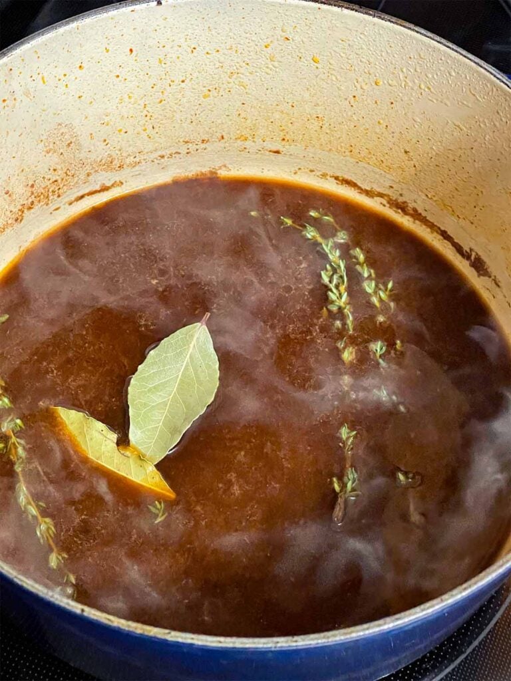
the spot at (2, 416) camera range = 49cm
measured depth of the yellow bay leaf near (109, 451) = 47cm
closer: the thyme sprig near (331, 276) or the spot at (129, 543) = the spot at (129, 543)
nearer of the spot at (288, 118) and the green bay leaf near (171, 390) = the green bay leaf near (171, 390)
